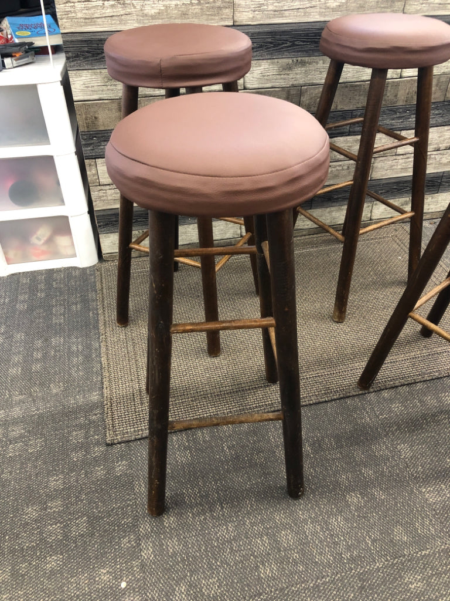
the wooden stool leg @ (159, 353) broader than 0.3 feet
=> no
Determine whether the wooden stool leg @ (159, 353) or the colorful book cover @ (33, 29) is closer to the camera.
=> the wooden stool leg
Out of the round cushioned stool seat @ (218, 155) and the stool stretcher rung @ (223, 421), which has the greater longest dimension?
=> the round cushioned stool seat
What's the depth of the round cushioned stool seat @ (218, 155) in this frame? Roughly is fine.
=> 3 feet
